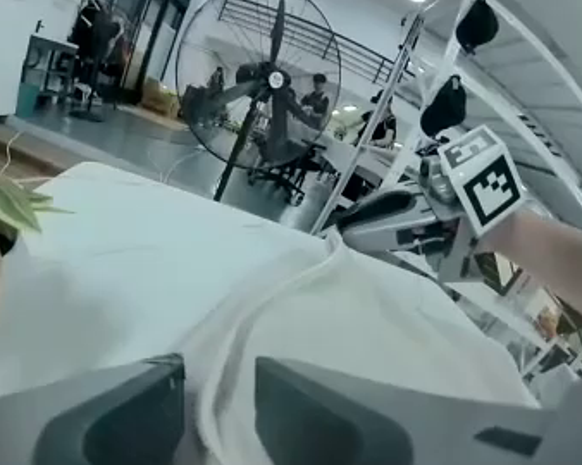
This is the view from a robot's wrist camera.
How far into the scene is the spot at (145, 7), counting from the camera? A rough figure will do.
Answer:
The spot at (145, 7) appears at a camera distance of 326 centimeters.
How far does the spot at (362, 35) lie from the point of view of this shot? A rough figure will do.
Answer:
The camera sees the spot at (362, 35) at a depth of 569 centimeters.
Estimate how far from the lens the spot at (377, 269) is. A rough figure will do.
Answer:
The camera is separated from the spot at (377, 269) by 45 centimeters.
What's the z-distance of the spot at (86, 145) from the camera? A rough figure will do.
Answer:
Relative to the camera, the spot at (86, 145) sits at a depth of 152 centimeters.
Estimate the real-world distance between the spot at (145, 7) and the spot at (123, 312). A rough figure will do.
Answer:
Straight-line distance, the spot at (145, 7) to the spot at (123, 312): 563 centimeters.
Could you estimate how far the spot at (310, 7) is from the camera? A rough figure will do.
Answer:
From the lens, the spot at (310, 7) is about 100 centimeters away.
